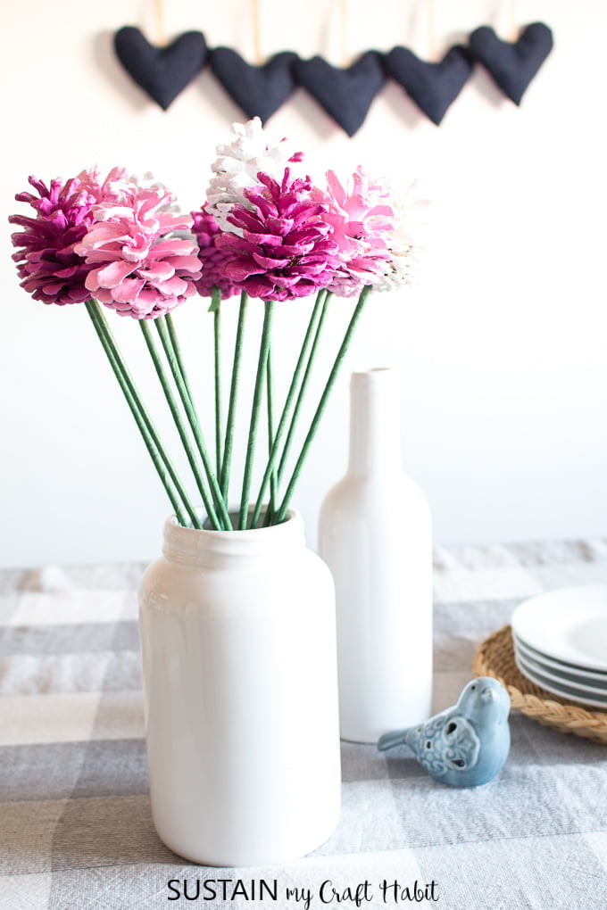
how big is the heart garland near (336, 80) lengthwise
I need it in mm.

Measured end to end, the heart garland near (336, 80) is approximately 434 mm.

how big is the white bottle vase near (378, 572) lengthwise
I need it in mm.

Measured end to end, the white bottle vase near (378, 572) is approximately 231 mm.

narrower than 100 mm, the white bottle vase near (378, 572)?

Yep.

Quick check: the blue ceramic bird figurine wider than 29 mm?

Yep.

